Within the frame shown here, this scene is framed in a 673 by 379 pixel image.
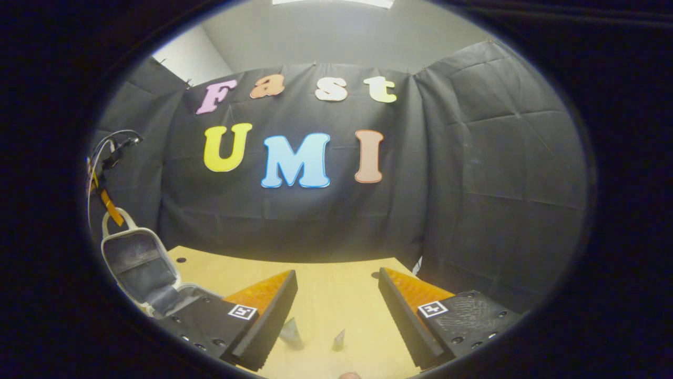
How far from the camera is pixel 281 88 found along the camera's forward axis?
0.75 m

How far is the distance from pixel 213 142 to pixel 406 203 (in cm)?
113.2

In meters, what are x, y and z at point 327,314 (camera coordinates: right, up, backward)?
(-0.030, -0.381, -0.353)

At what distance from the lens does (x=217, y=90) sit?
70.8cm

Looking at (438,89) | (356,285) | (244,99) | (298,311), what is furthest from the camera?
(244,99)

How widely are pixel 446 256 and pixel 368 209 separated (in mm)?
488

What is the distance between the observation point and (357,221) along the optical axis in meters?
0.80

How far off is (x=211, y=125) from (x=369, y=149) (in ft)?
3.13

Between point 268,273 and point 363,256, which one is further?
point 363,256

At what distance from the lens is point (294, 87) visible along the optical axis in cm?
75.5

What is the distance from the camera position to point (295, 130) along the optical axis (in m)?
0.76

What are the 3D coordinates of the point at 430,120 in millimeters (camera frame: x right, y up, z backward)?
(522, 469, -761)

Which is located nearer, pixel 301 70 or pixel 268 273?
pixel 268 273

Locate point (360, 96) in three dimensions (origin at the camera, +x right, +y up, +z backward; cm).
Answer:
(13.0, 62.9, -79.5)

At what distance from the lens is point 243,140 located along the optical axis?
2.433 ft

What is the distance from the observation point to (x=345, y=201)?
2.616ft

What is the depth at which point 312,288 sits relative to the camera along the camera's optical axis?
481mm

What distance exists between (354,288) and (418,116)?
101.7 cm

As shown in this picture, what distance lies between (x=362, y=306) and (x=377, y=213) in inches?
20.14

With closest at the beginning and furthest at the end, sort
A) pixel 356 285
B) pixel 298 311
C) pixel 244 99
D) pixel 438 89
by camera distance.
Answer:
pixel 298 311
pixel 356 285
pixel 438 89
pixel 244 99

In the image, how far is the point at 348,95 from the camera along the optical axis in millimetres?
790

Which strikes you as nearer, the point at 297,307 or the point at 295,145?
the point at 297,307

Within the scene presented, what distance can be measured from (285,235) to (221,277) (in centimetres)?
39.1
